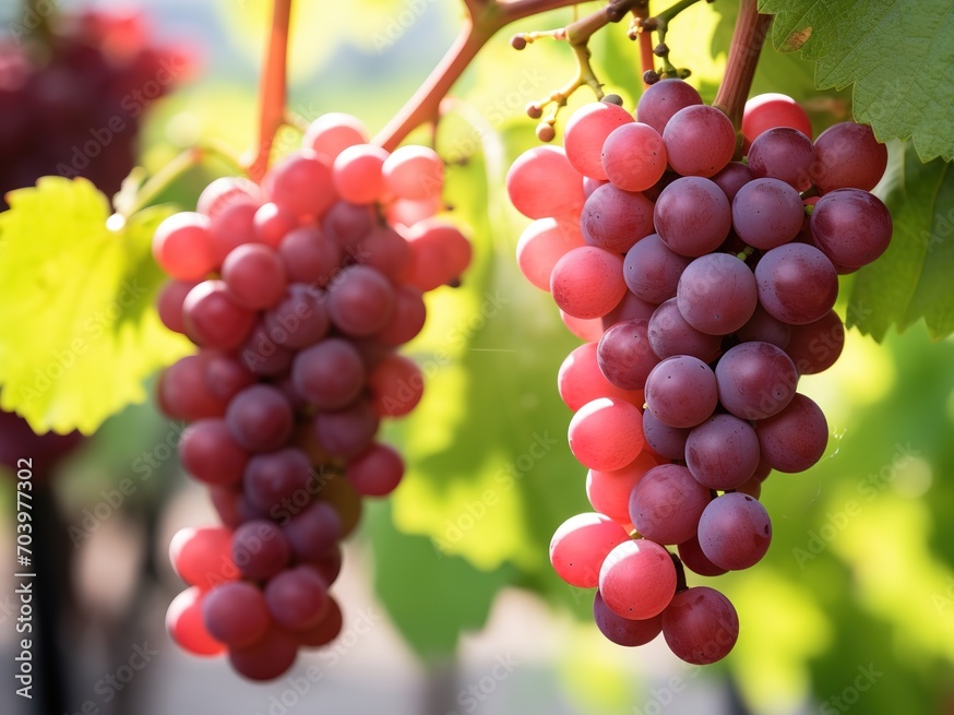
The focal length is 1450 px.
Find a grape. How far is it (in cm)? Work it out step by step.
Location: (700, 626)
Edges: (690, 588), (712, 663)
Size in pixels = sqrt((712 - 690)^2 + (663 - 588)^2) = 78 px
Actual size: about 2.1 cm
Depth = focal length * actual size / size in pixels = 1450 * 2.1 / 78 = 39.0 cm
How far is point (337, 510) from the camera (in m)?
0.557
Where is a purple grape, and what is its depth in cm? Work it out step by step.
Location: (717, 294)
Edges: (706, 332), (728, 254)
Size in pixels = sqrt((728 - 706)^2 + (332 - 254)^2) = 81 px
Actual size: about 2.2 cm
Depth = focal length * actual size / size in pixels = 1450 * 2.2 / 81 = 39.4 cm
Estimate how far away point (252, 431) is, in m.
0.526
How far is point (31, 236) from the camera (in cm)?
57.5
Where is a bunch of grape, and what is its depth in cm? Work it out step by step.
Location: (691, 333)
Edges: (652, 639), (717, 110)
Size in pixels = sqrt((717 - 652)^2 + (639 - 110)^2) = 533 px
Actual size: about 14.9 cm
Depth = focal length * actual size / size in pixels = 1450 * 14.9 / 533 = 40.5 cm
